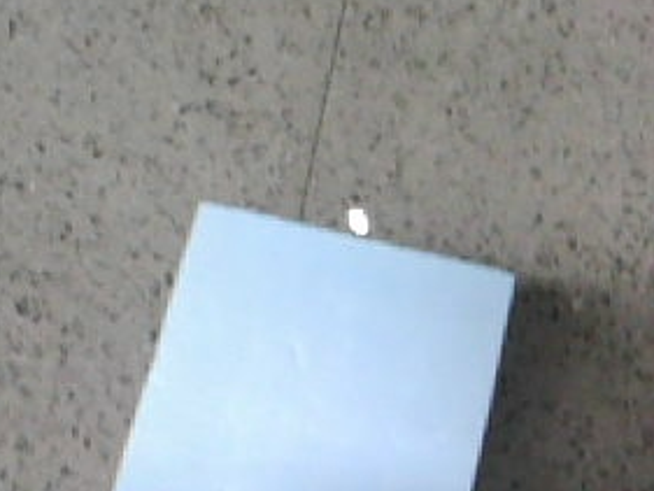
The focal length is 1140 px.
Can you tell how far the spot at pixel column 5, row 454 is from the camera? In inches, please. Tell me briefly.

In camera coordinates, the spot at pixel column 5, row 454 has a depth of 10.0 in.

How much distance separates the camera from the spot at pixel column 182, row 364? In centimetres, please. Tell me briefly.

The spot at pixel column 182, row 364 appears at a camera distance of 19.8 cm.

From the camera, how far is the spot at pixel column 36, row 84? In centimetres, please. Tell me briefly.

Along the camera's viewing axis, the spot at pixel column 36, row 84 is 27.8 cm out.

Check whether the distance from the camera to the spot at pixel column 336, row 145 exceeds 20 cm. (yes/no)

Yes.

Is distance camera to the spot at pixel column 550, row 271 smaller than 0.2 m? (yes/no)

No.

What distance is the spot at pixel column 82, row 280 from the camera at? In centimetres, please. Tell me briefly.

The spot at pixel column 82, row 280 is at a depth of 26.4 cm.

